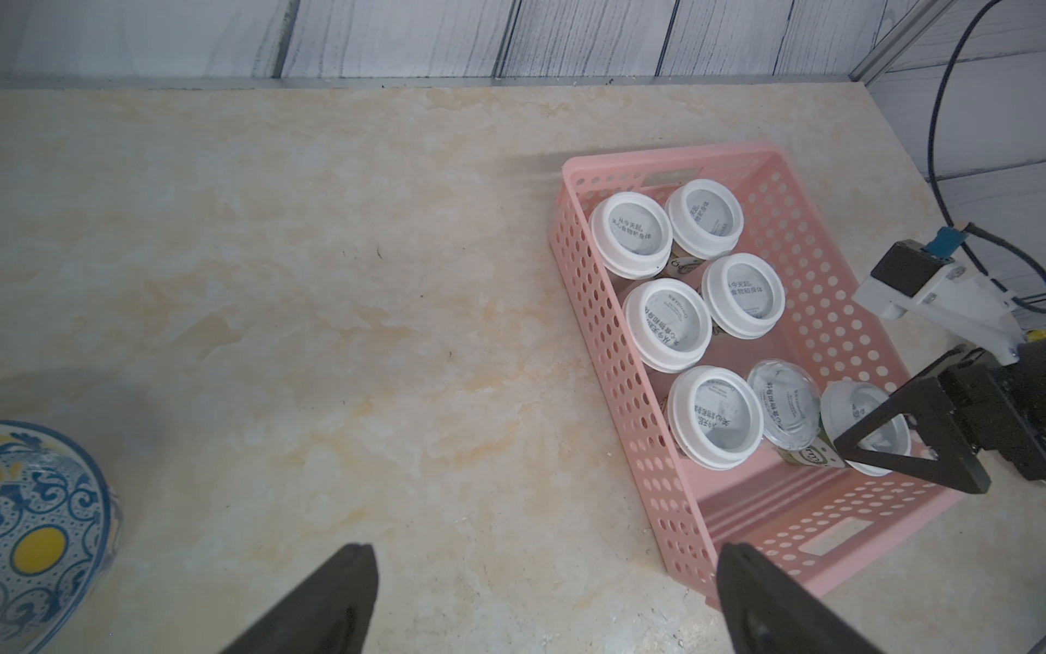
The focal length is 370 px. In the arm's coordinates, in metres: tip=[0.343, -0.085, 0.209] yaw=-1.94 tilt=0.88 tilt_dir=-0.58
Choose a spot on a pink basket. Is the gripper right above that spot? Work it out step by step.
Pink basket: pixel (822, 519)
Where the gripper would land: (469, 516)
Offset right in the image ≈ 0.291 m
Offset up in the image ≈ -0.006 m
Image right, in the arm's axes = (cos(yaw), sin(yaw)) = (cos(-1.94), sin(-1.94)) = (-0.361, -0.933)
Image up, in the arm's axes = (-sin(yaw), cos(yaw)) = (0.933, -0.361)
Move = offset right × image right + offset up × image up = 0.291 × (-0.361, -0.933) + (-0.006) × (0.933, -0.361) = (-0.111, -0.269) m
Target = tip + move = (0.343, -0.085) + (-0.111, -0.269) = (0.232, -0.354) m
Length of the move = √((-0.111)² + (-0.269)²) = 0.291 m
Lined up (within 0.02 m)? 0.291 ≥ 0.02, so no
